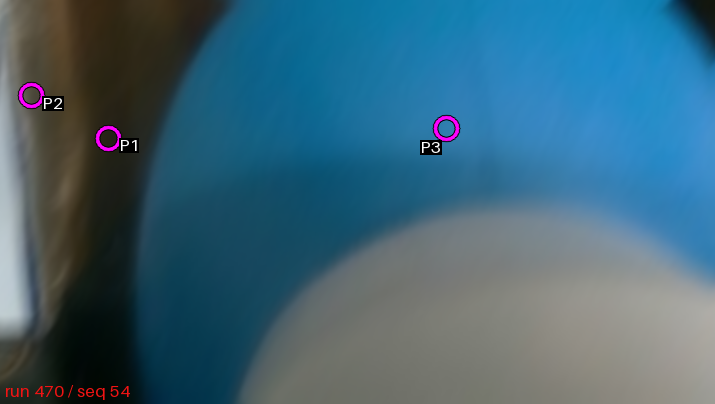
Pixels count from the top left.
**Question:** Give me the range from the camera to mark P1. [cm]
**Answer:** 8.3 cm

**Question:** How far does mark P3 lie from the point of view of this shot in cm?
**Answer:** 7.5 cm

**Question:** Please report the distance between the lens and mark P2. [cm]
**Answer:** 7.5 cm

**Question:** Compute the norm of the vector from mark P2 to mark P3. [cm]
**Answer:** 4.4 cm

